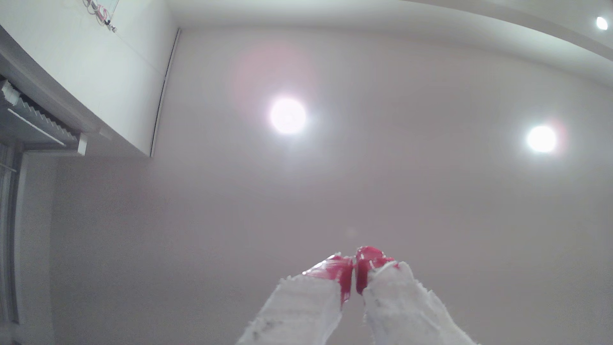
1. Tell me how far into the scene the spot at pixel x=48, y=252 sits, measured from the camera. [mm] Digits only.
1390
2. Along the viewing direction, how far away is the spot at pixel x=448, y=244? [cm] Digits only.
140.1
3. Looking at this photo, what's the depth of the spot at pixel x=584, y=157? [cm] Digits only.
147.5
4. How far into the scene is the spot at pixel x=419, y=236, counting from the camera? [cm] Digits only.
140.9
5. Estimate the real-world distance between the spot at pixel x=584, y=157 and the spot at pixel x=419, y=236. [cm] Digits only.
95.8
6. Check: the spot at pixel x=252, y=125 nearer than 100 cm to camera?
no
